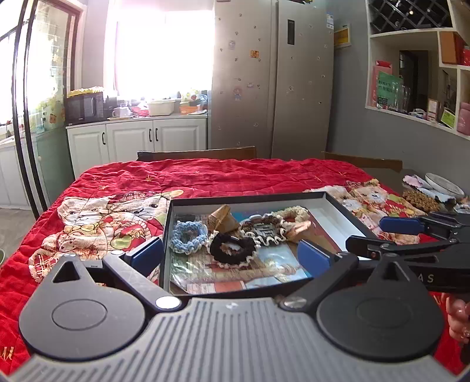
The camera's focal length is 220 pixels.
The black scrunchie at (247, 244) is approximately 6 cm in width.
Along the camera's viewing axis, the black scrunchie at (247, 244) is 30 cm out.
